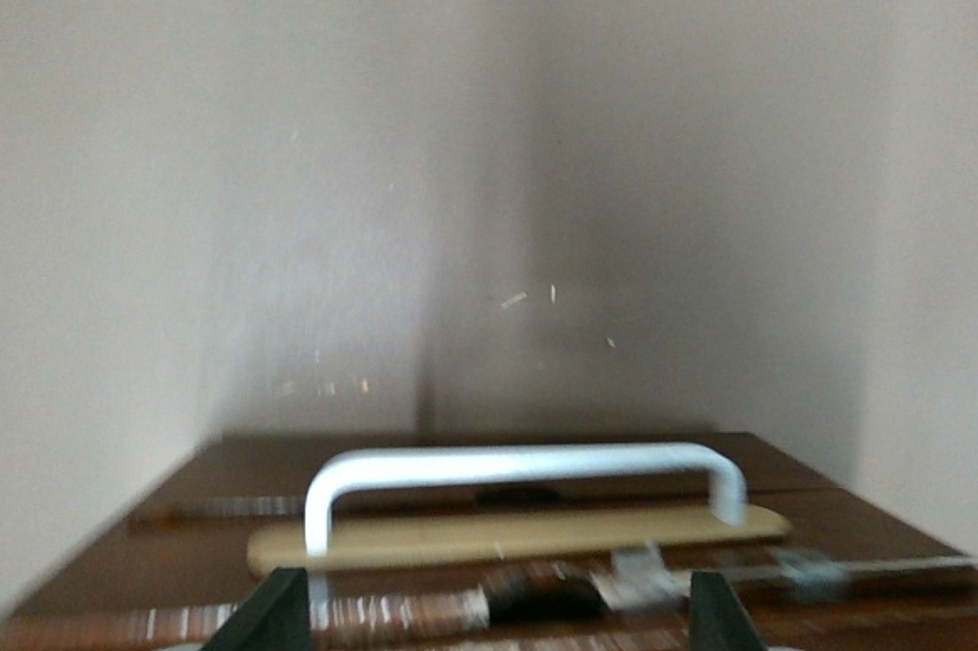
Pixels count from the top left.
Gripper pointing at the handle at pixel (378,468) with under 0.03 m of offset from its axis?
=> Nope
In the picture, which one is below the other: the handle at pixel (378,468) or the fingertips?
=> The fingertips
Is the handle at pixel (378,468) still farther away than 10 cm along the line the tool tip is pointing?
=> Nope
